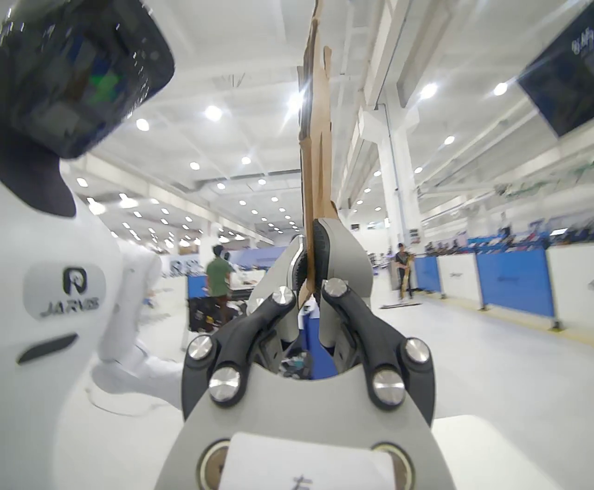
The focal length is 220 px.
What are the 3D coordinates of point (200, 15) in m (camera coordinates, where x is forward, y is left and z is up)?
(2.659, 1.335, 2.852)

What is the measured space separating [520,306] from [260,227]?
19.225ft

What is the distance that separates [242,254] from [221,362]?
6345 mm

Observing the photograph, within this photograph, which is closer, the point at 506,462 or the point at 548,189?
the point at 506,462

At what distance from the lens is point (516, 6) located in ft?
7.16

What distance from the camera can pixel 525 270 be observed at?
10.005 ft

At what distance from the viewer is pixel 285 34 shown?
2998 mm

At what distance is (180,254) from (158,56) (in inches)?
267.81

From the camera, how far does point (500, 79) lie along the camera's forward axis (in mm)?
3156

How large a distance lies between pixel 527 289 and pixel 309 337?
138.88 inches

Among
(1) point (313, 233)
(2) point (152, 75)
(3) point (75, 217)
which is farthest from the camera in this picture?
(2) point (152, 75)

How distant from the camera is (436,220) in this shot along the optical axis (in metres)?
5.89

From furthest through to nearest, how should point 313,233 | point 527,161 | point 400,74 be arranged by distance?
point 527,161 > point 400,74 > point 313,233

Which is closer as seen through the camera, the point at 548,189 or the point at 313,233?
the point at 313,233

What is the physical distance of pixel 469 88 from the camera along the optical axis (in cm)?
338.1

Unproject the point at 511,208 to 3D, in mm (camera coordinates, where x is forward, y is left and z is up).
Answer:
(4422, -4198, 584)

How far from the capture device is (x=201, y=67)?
128.83 inches

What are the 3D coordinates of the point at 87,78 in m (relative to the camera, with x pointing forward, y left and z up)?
(0.231, 0.249, 0.183)

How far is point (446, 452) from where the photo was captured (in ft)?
1.78

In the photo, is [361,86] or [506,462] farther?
[361,86]

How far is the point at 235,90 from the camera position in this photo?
371.0 cm

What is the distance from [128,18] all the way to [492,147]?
616.9 cm

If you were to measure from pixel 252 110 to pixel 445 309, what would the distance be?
5.44m
